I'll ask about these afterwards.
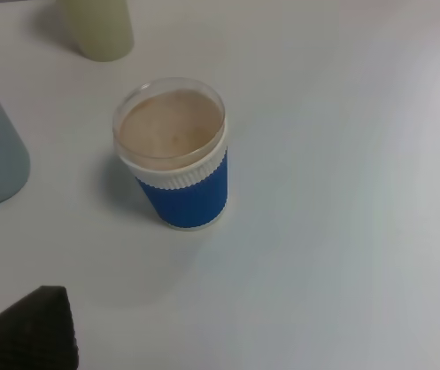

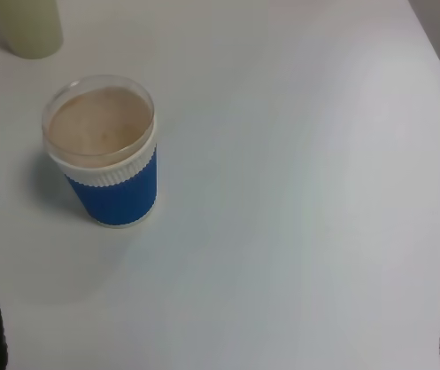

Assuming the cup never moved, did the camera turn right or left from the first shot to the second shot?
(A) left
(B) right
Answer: B
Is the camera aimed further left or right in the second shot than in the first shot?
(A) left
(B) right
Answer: B
